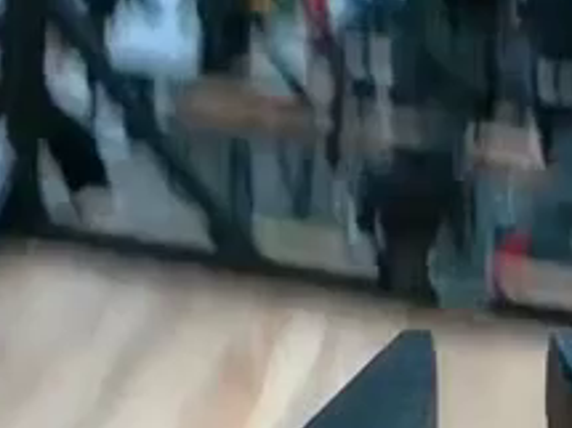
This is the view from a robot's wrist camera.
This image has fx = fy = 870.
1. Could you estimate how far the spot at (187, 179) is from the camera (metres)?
0.833 meters
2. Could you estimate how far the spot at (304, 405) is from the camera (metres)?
0.616 meters
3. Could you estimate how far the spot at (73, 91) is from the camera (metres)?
0.814 meters
